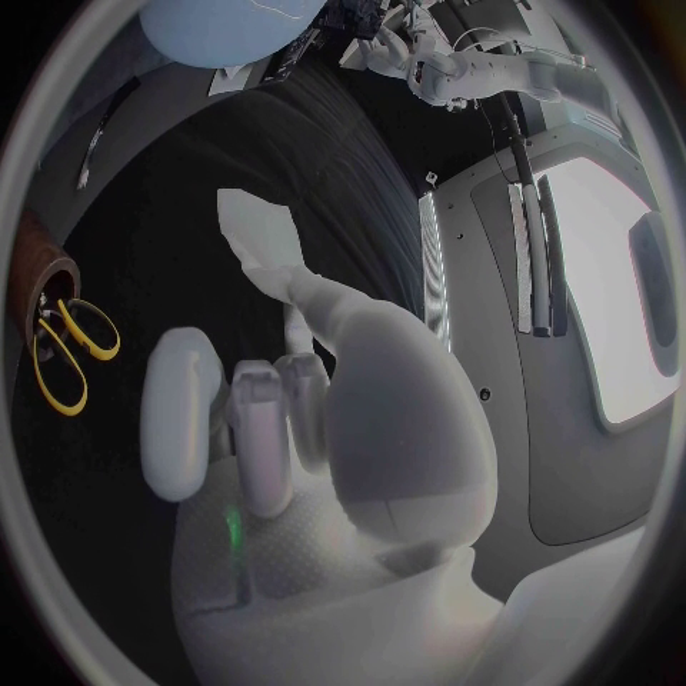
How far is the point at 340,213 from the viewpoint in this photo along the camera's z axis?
1041 millimetres

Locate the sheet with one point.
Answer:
(260, 235)

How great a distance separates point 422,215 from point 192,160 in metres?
2.632

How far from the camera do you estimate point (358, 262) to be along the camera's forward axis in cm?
109.6

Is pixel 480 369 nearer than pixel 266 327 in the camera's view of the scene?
No

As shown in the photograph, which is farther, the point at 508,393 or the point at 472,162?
the point at 472,162

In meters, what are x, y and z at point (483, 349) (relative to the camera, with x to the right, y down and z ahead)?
(1.082, 0.045, 1.186)

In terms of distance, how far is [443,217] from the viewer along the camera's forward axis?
1971 mm

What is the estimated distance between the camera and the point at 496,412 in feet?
3.194

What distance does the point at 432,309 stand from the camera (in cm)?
169.7

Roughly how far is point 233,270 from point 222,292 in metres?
0.072

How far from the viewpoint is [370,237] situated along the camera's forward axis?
1246 millimetres

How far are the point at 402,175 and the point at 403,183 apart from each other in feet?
0.637

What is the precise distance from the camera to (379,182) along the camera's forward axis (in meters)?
1.535

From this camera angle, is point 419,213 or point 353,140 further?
point 419,213

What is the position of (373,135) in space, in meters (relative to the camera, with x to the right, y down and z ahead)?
(0.416, -1.933, 1.723)

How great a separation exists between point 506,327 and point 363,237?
3.803 ft

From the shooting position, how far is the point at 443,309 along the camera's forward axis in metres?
1.596
